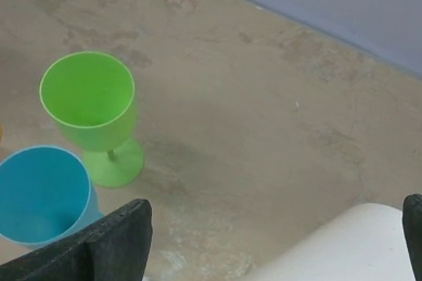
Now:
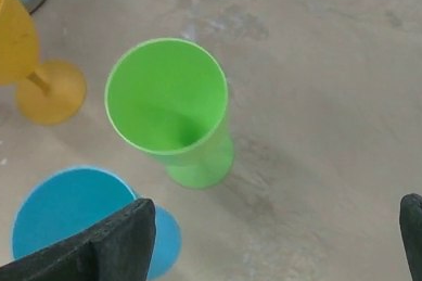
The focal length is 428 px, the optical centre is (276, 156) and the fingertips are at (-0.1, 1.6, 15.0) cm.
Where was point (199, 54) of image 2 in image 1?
[106, 60]
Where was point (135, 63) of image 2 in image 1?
[57, 73]
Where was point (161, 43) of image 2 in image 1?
[79, 55]
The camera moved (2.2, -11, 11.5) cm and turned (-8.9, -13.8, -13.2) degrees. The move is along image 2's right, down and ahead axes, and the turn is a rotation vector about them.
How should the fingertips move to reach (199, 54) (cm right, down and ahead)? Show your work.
In image 1: (106, 60)
Lens distortion: small
Corrected for the turn = (106, 60) rotated by (8.9, 13.8, 13.2) degrees = (244, -30)
Parallax in y = -30 - 54 = -84 px
Pixels from centre = -30 - 156 = -186 px
Depth = (focal length × move down - pixels from centre × move ahead) / parallax = (428 × (-11) - (-186) × 11.5) / (-84) = (-4708 - (-2139)) / (-84) = -2569 / (-84) = 30.6 cm
Right of the camera = (x - centre x) × depth / focal length = (199 - 276) × 30.6 / 428 = -5.5 cm
Down from the camera = (y - centre y) × depth / focal length = (54 - 156) × 30.6 / 428 = -7.3 cm
From the fingertips = (right, down, depth) - fingertips = (-5.5, -7.3, 30.6) - (-0.1, 1.6, 15.0) = (-5.4, -8.9, 15.6) cm
Between the fingers? no
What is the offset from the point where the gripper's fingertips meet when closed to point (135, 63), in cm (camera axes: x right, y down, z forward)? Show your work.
In image 1: (57, 73)
Lens distortion: small
Corrected for the turn = (57, 73) rotated by (8.9, 13.8, 13.2) degrees = (197, -24)
Parallax in y = -24 - 63 = -87 px
Pixels from centre = -24 - 156 = -180 px
Depth = (focal length × move down - pixels from centre × move ahead) / parallax = (428 × (-11) - (-180) × 11.5) / (-87) = (-4708 - (-2070)) / (-87) = -2638 / (-87) = 30.3 cm
Right of the camera = (x - centre x) × depth / focal length = (135 - 276) × 30.3 / 428 = -10.0 cm
Down from the camera = (y - centre y) × depth / focal length = (63 - 156) × 30.3 / 428 = -6.6 cm
From the fingertips = (right, down, depth) - fingertips = (-10.0, -6.6, 30.3) - (-0.1, 1.6, 15.0) = (-9.9, -8.2, 15.3) cm
Between the fingers? no
